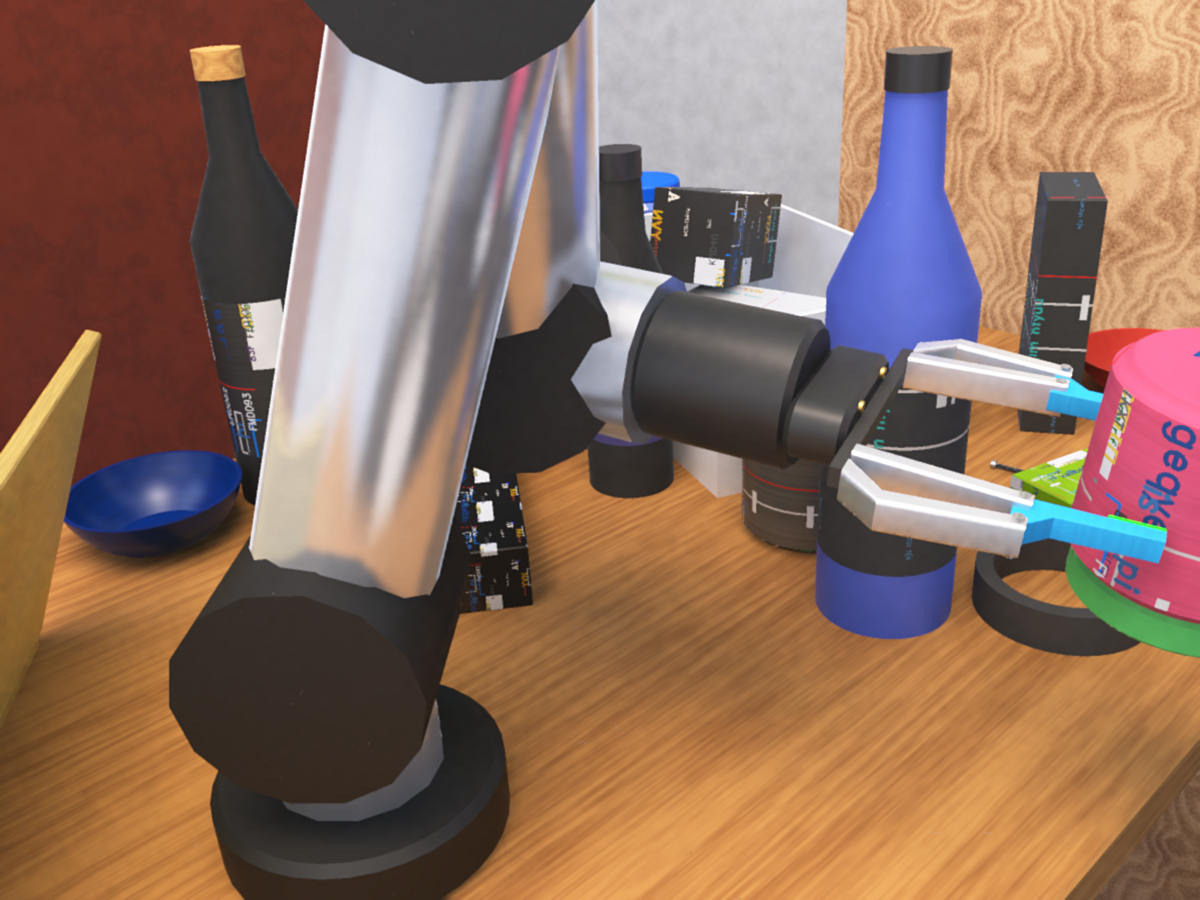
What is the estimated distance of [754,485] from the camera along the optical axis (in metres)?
0.703

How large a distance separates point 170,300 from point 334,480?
865mm

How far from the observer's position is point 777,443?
0.455 meters

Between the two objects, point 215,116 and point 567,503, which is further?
point 567,503

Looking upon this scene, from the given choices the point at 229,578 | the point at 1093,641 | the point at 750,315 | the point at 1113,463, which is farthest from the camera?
the point at 1093,641

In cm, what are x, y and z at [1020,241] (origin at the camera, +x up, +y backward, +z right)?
(21.8, -119.0, 43.9)

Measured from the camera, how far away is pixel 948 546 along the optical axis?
1.993 feet

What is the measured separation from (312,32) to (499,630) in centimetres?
80.9

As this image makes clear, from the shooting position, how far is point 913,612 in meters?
0.614

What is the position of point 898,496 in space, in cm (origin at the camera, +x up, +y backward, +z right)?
(-1.6, -39.6, 10.4)

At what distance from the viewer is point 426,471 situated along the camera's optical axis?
16.02 inches

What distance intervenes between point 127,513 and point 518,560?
306 mm

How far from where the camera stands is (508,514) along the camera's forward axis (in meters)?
0.686

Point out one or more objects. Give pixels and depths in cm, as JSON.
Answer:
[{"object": "box", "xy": [715, 234], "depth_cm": 87.4}]

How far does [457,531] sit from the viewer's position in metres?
0.503

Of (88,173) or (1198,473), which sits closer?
(1198,473)

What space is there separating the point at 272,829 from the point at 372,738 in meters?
0.078

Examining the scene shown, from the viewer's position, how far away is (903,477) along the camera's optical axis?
0.414 m
